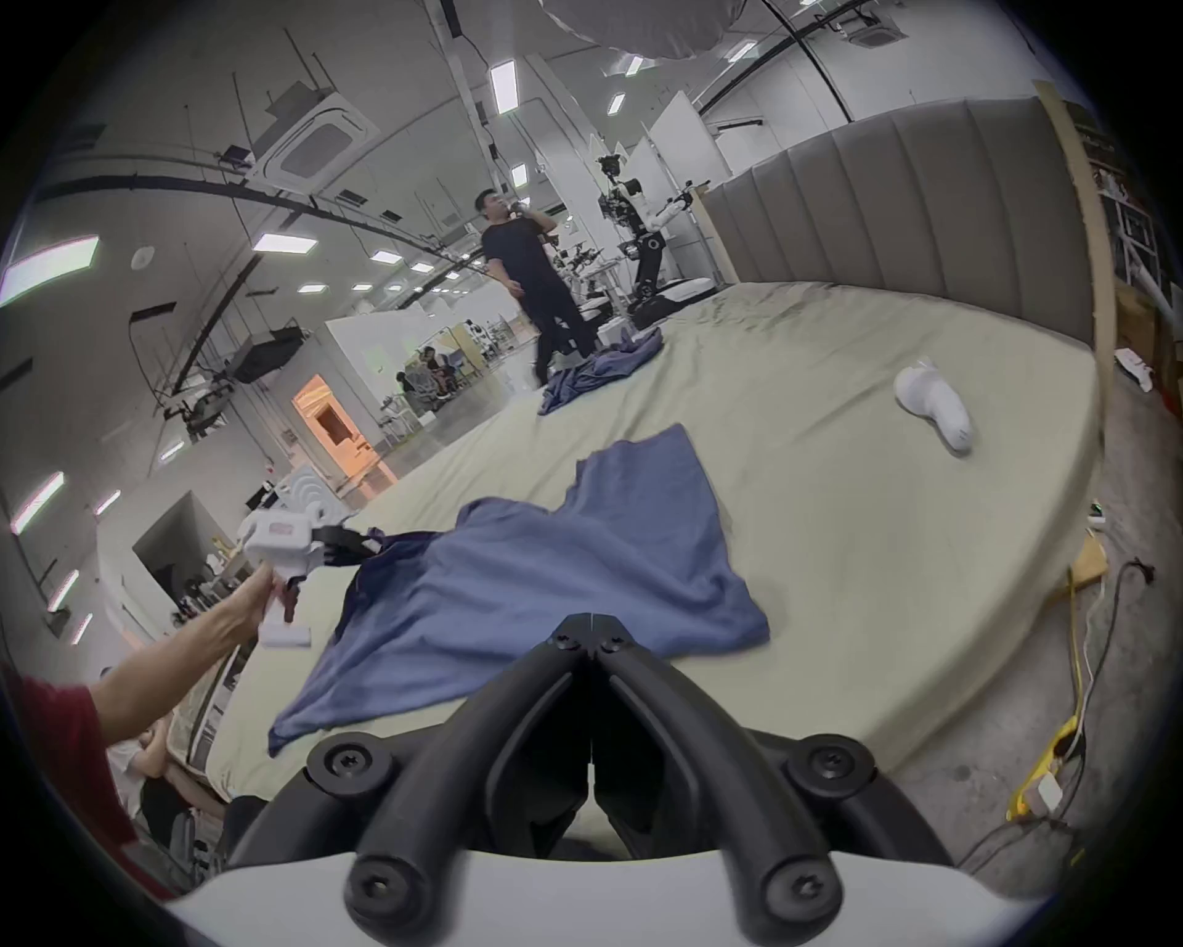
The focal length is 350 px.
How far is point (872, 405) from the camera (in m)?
0.300
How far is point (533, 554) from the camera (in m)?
0.367
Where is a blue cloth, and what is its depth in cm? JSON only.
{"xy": [613, 363], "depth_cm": 79.2}
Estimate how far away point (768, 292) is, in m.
0.785
